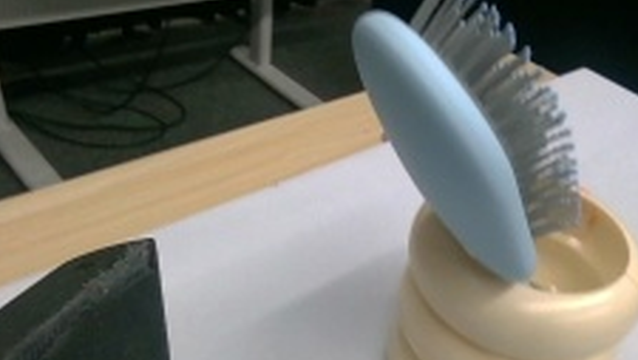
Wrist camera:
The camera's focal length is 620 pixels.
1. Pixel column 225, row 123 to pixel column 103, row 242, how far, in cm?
136.1cm
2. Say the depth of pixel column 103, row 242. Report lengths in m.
0.393m
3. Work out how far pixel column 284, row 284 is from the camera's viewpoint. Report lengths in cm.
34.7cm
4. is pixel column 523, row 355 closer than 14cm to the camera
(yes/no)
no
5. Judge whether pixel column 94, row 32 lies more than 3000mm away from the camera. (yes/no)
no
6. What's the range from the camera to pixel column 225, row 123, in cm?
173.6cm
